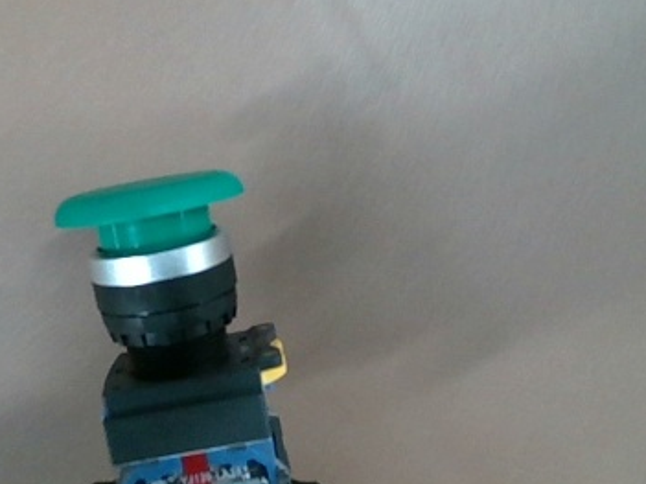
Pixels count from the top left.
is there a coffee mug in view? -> no, there's no mug here
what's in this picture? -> a push button with a wide green mushroom-shaped cap, a silver ring and a black body sits against a plain beige-grey surface.
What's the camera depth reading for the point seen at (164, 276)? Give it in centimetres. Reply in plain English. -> Measured from the camera, the point seen at (164, 276) is 13.6 cm away.
